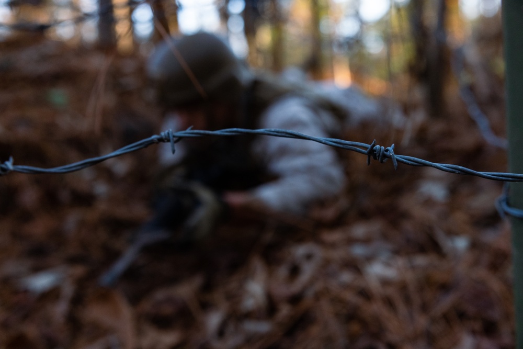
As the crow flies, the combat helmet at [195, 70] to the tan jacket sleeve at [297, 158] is 1 ft.
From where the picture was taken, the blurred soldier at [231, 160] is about 5 ft away.
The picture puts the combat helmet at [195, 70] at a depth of 4 ft.
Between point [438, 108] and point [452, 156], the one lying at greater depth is point [438, 108].
